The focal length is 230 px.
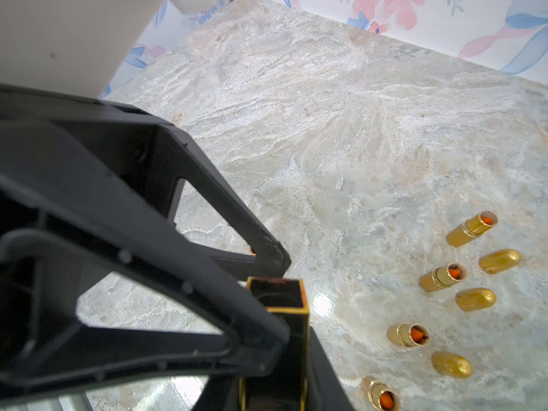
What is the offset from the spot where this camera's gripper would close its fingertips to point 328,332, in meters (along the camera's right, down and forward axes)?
(0.058, 0.079, 0.157)

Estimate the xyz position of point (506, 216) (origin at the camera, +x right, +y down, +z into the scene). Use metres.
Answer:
(0.287, 0.013, 0.280)

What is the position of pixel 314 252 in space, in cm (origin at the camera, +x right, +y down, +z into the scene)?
(5.2, 5.6, 29.2)

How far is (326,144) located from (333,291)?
0.682 feet

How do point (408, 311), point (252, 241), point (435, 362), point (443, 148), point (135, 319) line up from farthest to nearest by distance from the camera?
point (443, 148) → point (135, 319) → point (408, 311) → point (435, 362) → point (252, 241)

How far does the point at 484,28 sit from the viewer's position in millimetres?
377

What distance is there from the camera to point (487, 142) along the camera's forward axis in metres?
0.33

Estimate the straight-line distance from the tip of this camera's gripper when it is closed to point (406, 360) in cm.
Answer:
21.4

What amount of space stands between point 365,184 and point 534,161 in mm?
223

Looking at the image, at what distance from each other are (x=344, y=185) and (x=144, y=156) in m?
0.28

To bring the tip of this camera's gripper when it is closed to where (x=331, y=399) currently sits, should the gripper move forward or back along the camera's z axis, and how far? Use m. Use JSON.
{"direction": "back", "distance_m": 0.036}

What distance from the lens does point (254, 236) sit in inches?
4.01

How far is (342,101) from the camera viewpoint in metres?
0.40

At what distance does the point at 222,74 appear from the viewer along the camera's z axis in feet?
1.57

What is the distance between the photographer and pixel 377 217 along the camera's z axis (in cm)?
30.1

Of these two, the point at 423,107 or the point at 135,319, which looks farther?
the point at 423,107

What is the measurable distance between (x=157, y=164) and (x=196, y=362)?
73 mm

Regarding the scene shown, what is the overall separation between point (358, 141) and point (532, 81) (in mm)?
300

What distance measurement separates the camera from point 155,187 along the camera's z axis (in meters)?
0.10

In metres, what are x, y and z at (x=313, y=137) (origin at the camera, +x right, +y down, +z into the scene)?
(0.064, -0.104, 0.374)

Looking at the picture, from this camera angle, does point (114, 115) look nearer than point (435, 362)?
Yes

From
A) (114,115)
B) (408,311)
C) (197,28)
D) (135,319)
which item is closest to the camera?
(114,115)

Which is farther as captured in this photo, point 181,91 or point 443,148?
point 181,91

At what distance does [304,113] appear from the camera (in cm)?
40.0

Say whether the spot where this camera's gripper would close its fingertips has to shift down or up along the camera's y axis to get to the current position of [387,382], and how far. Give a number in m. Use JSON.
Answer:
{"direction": "down", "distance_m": 0.113}

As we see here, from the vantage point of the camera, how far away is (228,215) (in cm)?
10.1

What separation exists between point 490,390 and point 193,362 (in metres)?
0.30
